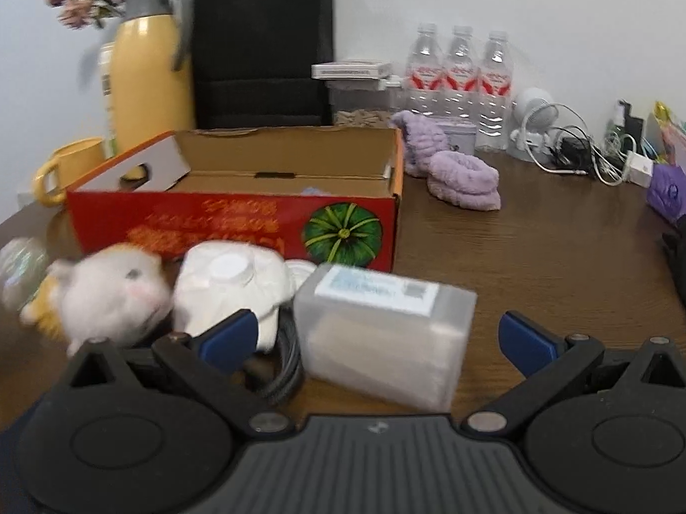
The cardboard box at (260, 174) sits 494 mm from the camera.
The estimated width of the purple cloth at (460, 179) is 81 mm.
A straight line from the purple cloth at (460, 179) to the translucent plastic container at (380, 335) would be 275 mm long.
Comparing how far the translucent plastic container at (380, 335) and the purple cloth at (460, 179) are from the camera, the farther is the purple cloth.
